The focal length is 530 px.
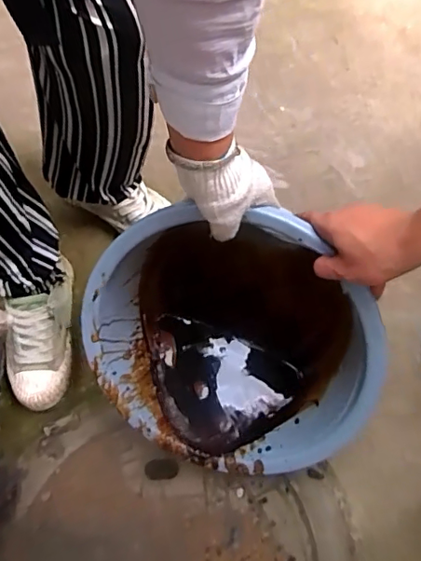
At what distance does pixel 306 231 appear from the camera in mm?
521

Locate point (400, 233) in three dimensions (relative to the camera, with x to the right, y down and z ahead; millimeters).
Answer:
(159, -39, 439)

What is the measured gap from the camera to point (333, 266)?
1.650 ft

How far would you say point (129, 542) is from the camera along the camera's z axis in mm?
711

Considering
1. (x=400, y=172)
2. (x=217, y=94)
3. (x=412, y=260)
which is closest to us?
(x=217, y=94)

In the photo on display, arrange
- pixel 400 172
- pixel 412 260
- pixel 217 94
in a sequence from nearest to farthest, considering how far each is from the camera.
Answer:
pixel 217 94 < pixel 412 260 < pixel 400 172

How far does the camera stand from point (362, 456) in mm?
739

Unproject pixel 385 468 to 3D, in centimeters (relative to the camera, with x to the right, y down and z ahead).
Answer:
(24.1, 25.8, 73.3)

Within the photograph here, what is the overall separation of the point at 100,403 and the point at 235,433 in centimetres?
21.2

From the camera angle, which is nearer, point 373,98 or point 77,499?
point 77,499

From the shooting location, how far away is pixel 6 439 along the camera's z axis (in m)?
0.75

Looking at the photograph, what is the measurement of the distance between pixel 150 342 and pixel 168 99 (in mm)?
408

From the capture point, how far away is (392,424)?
0.76 metres

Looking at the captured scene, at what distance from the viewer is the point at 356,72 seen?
104.6cm

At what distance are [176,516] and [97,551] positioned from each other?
4.34 inches

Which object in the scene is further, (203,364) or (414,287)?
(414,287)

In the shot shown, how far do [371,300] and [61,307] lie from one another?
44.8 cm

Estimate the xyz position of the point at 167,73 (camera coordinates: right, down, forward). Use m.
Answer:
(-0.032, -0.153, 0.386)

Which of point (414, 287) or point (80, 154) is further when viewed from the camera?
point (414, 287)

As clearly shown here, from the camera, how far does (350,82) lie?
103.5 cm

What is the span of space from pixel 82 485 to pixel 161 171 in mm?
502

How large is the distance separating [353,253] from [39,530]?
1.818 feet

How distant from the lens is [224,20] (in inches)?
12.99
